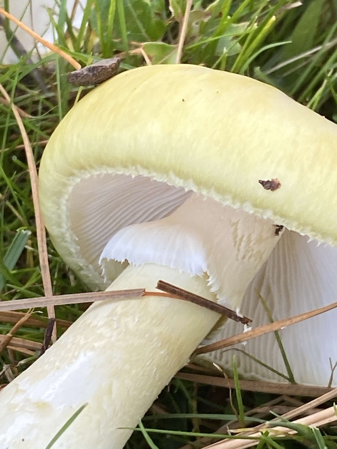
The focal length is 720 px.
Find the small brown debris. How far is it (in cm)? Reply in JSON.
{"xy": [199, 302], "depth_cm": 14.4}
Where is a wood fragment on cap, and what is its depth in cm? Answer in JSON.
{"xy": [95, 72], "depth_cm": 14.7}
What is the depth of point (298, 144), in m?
0.123
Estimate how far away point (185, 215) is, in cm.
15.1
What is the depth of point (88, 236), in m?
0.170
